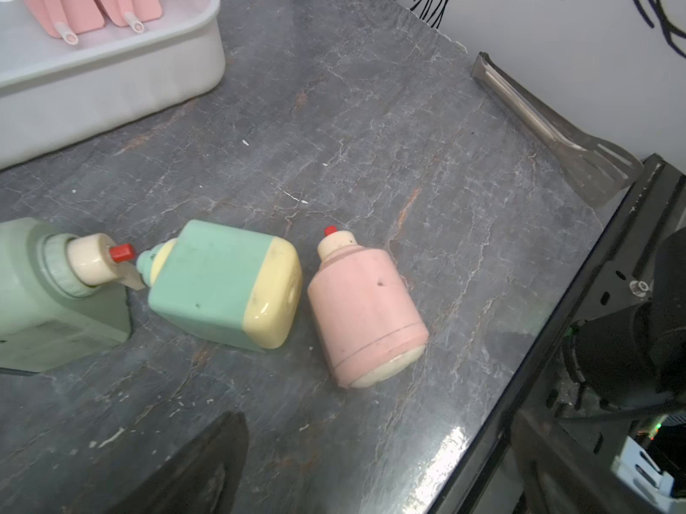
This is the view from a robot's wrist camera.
Operator: How much left-right adjustment before the fingers are lined up with the cream-bottomed pink sharpener (metres)? Format: JSON Positive means left.
Robot: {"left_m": 0.007}
Operator: Please estimate how far the cream-bottomed pink sharpener lies ahead of the gripper tips along its pointing axis. [metres] Format: JSON
Robot: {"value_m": 0.058}
